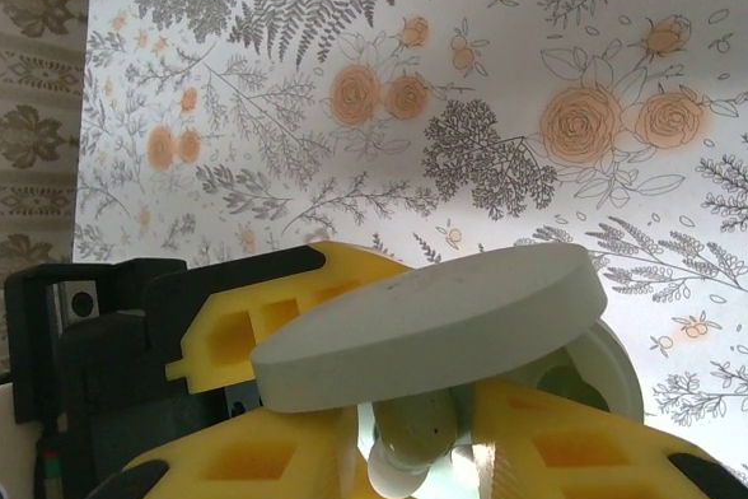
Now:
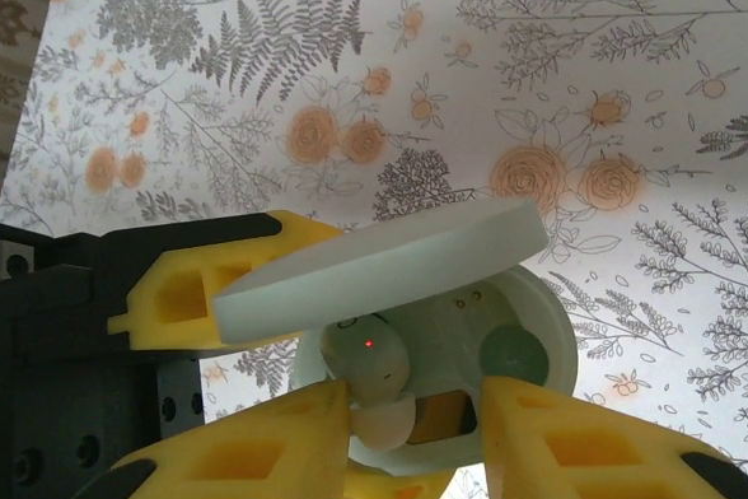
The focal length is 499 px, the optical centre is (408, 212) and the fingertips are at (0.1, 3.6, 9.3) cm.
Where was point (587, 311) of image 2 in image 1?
[650, 254]
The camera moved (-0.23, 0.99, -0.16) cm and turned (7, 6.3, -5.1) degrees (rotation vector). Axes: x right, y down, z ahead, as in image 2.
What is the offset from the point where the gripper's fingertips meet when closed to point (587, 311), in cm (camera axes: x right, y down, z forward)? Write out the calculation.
Match in image 1: (650, 254)
Lens distortion: small
Without the rotation = (650, 254) rotated by (-7, -6.3, 5.1) degrees = (582, 332)
Disparity in y = 332 - 311 = 21 px
Pixels from centre = 332 - 212 = 120 px
Depth = (focal length · move down - pixels from centre · move ahead) / disparity = (499 · 0.99 - 120 · (-0.16)) / 21 = (494.01 - (-19.2)) / 21 = 513.21 / 21 = 24.4 cm
Right of the camera = (x - centre x) · depth / focal length = (587 - 408) · 24.4 / 499 = 8.8 cm
Down from the camera = (y - centre y) · depth / focal length = (311 - 212) · 24.4 / 499 = 4.8 cm
From the fingertips = (right, down, depth) - fingertips = (8.8, 4.8, 24.4) - (0.1, 3.6, 9.3) = (8.7, 1.2, 15.1) cm
Between the fingers? no
